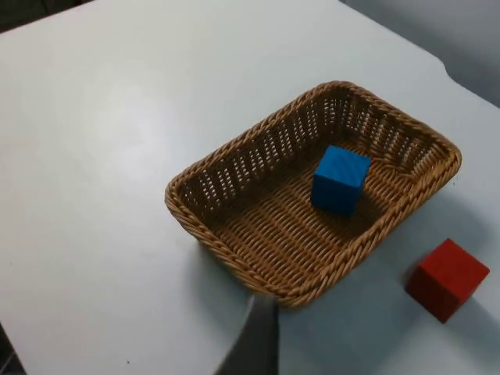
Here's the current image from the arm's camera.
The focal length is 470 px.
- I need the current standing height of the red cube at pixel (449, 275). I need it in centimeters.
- 5.1 centimeters
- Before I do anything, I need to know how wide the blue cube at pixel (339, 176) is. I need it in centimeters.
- 5.2 centimeters
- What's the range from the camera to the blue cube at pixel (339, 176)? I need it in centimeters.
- 50.6 centimeters
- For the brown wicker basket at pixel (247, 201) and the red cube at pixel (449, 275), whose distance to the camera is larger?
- the brown wicker basket
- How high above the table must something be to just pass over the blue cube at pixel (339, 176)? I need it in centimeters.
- 6.5 centimeters
